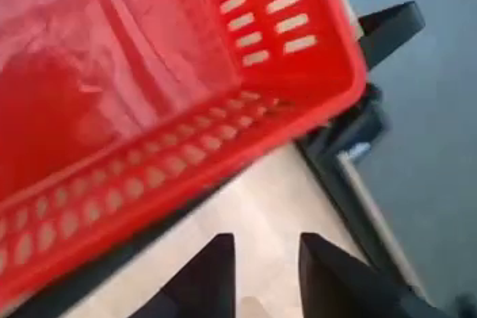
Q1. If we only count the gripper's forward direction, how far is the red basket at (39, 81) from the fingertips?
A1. approximately 17.7 centimetres

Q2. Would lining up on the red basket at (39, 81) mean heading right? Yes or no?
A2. no

